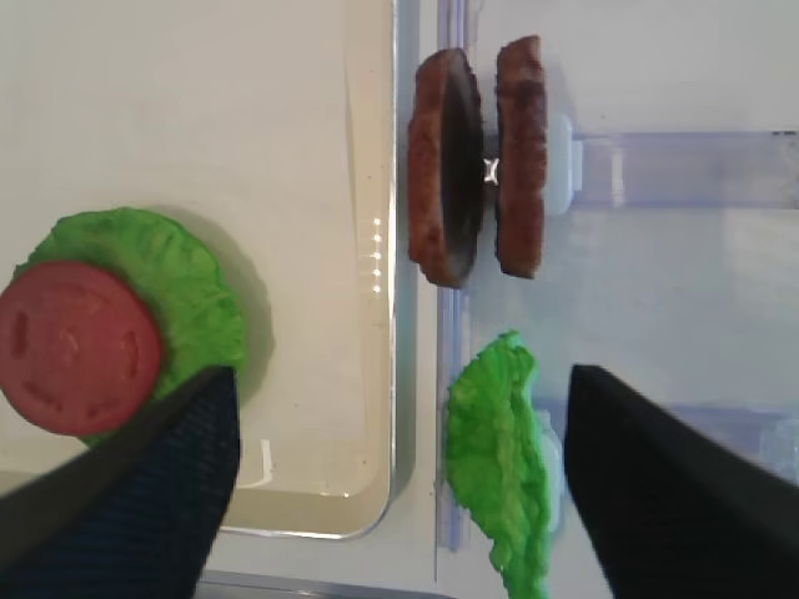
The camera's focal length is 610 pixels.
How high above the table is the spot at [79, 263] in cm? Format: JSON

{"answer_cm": 3.0}

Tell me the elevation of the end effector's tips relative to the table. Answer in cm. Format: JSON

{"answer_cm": 17.5}

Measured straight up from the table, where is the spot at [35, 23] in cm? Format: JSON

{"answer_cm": 0.0}

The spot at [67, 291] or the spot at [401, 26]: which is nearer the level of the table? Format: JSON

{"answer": "spot at [401, 26]"}

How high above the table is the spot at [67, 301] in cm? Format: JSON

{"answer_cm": 3.1}

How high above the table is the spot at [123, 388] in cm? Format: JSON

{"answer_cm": 3.2}

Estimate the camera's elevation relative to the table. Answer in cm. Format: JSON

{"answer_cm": 29.4}

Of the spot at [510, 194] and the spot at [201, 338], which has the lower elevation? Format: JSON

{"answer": "spot at [201, 338]"}

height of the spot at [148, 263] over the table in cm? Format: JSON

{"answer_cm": 2.3}

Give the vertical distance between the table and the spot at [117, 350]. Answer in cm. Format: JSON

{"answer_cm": 3.2}

